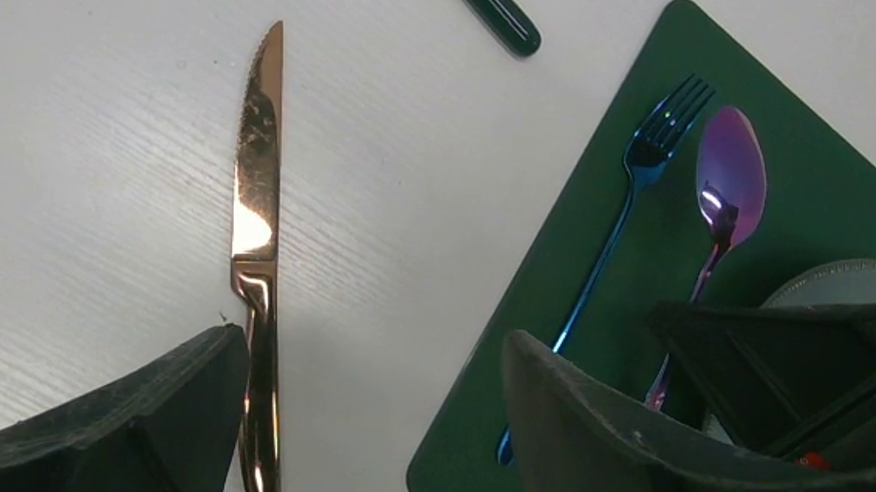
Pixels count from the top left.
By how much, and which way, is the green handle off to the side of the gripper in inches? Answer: 1.9 right
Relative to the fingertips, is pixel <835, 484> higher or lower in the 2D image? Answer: lower
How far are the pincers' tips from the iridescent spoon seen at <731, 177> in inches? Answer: 8.3
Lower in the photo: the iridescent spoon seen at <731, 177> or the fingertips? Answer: the fingertips
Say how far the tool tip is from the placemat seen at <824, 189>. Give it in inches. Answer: 12.9
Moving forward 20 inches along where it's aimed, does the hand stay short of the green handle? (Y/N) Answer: N
